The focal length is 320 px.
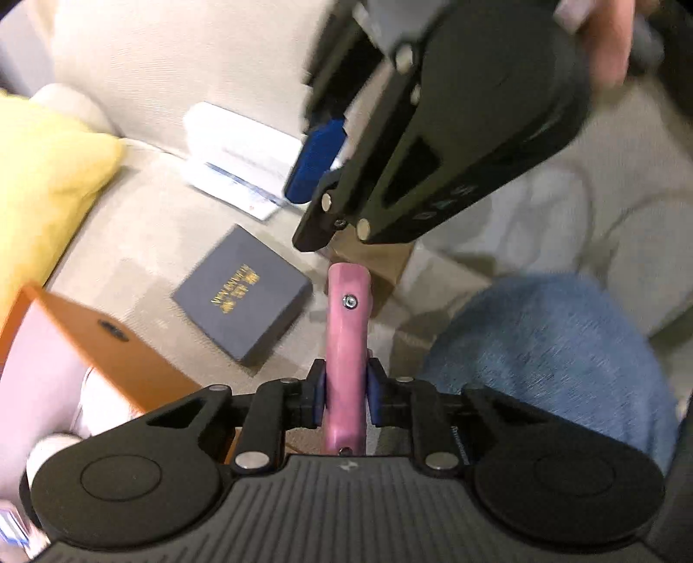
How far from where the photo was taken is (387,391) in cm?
10.4

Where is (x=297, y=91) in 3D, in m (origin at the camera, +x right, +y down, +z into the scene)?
(-0.041, -0.172, 0.239)

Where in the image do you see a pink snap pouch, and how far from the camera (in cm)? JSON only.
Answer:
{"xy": [348, 329], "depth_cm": 12.9}

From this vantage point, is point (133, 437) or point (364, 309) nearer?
point (133, 437)

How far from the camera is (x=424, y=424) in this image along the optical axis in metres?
0.07

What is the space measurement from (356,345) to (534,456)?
0.08 meters

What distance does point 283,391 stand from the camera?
9.9cm

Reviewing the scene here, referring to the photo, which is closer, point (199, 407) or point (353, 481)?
point (353, 481)

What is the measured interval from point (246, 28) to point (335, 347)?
271 millimetres

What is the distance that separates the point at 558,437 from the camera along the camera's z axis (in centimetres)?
6.0

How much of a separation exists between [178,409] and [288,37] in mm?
269

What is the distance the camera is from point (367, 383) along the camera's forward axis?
125 mm

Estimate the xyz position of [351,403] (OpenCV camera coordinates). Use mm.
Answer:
(3, 44, 122)

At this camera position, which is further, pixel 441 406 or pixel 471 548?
pixel 441 406

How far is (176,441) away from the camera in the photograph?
0.202 feet

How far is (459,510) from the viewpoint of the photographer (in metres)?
0.05

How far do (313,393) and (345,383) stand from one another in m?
0.02

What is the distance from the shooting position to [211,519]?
43 millimetres
